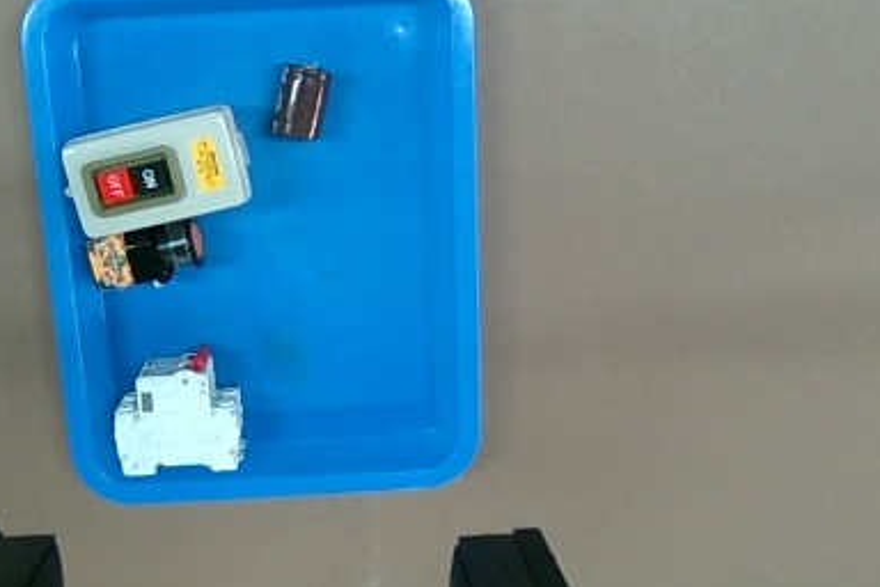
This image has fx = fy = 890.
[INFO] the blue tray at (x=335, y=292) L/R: Right
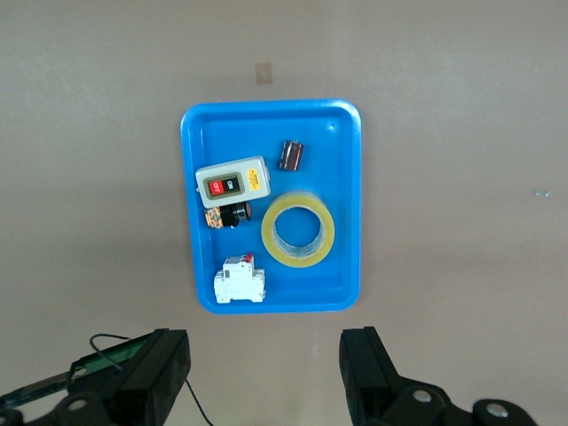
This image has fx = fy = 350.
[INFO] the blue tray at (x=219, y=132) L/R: Left
